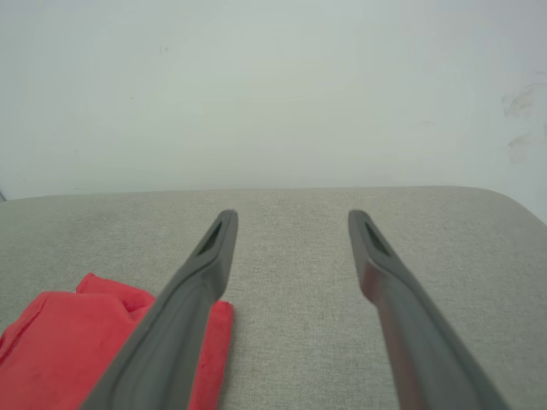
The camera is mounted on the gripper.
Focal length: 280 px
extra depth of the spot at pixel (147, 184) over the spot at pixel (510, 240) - 16.3 in.
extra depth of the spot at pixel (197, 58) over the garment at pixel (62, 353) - 13.3 in.
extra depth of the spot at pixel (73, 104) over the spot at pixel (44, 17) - 3.7 in.
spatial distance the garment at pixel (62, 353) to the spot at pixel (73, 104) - 25.3 in.
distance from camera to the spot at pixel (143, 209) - 19.9 in.
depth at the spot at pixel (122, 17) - 22.3 in.
